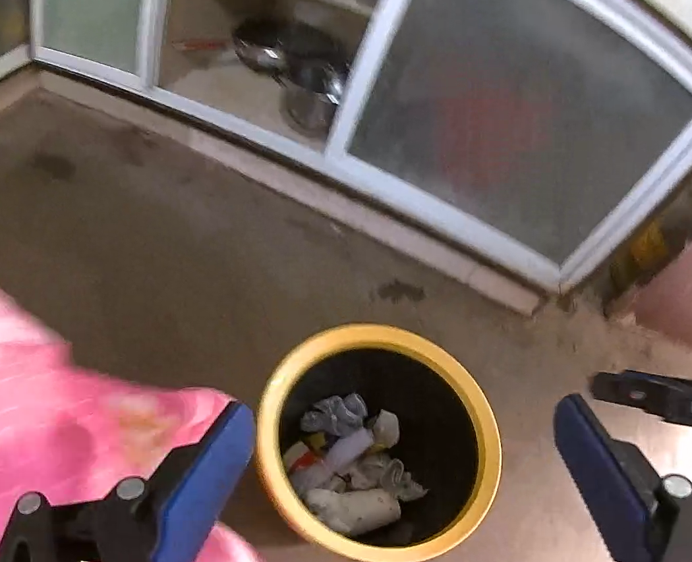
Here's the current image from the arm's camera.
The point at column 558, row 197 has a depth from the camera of 700 millimeters.
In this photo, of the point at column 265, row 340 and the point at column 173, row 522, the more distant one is the point at column 265, row 340.
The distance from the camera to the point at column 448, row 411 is 479 millimeters.
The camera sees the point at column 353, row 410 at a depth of 541 millimeters.
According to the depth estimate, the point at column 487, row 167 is 722 millimeters from the camera.
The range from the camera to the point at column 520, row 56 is 549 millimeters.
